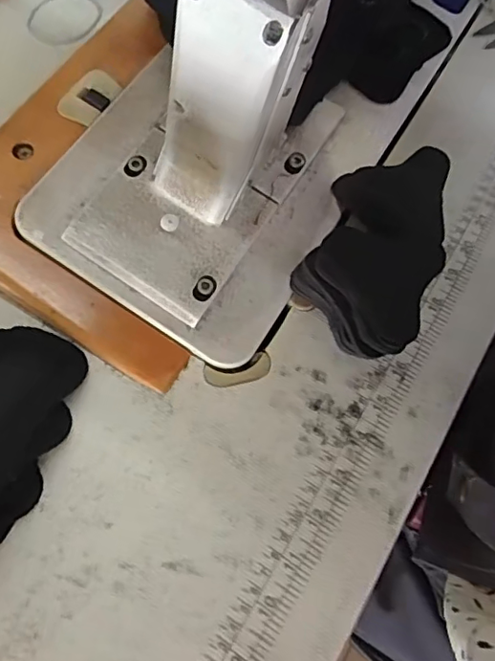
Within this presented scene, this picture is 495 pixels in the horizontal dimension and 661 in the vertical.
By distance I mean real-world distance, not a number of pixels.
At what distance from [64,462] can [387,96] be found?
0.35 m

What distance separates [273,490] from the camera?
0.32 m

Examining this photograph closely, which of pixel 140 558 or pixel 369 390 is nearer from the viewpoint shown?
pixel 140 558

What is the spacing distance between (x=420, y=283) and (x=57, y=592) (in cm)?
25.8

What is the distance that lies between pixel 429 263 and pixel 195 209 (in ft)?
0.47

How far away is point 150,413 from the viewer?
32.5 centimetres

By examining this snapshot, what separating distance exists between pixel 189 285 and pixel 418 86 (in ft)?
0.82

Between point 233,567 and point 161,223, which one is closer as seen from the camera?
point 233,567

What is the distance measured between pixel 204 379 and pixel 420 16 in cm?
34.9

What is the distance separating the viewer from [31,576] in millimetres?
291

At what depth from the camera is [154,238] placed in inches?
13.40

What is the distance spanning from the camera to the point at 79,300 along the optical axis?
1.087 feet

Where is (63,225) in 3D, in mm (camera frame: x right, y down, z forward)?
(-117, -67, 338)

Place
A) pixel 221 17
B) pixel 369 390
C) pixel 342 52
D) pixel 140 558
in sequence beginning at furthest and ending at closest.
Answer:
pixel 342 52 > pixel 369 390 > pixel 140 558 > pixel 221 17

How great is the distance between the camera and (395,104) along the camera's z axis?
1.365ft

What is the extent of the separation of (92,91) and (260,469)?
27.9cm

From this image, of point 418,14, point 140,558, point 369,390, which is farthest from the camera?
point 418,14

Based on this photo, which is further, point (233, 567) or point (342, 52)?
point (342, 52)

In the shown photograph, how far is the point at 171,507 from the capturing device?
12.13 inches

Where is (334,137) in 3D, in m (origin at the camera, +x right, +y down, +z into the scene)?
(0.063, -0.141, 0.399)

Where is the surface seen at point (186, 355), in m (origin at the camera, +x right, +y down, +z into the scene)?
(-0.038, 0.015, 0.338)

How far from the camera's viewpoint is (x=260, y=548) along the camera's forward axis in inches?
11.99

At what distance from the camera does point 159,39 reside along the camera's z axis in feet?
1.28
